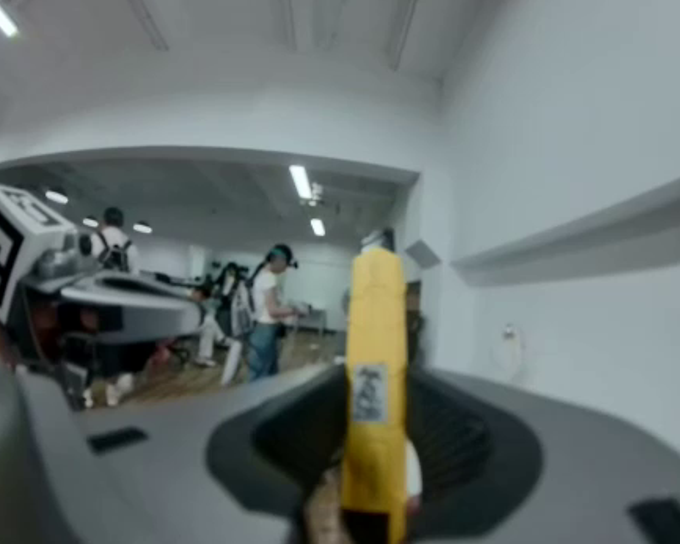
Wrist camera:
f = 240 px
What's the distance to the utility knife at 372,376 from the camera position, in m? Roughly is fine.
0.1

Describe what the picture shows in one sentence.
A yellow object with a grey label is seen up close in front of a dark gripper, with several people standing in a white-walled room in the background.

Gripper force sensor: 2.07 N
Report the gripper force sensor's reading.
The gripper force sensor reads 2.07 N.

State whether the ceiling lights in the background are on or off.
They are on.

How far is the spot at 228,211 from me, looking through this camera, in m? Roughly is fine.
6.7

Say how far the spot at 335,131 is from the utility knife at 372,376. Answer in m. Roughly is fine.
1.8

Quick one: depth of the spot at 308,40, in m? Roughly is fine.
1.5

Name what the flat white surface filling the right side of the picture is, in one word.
Wall

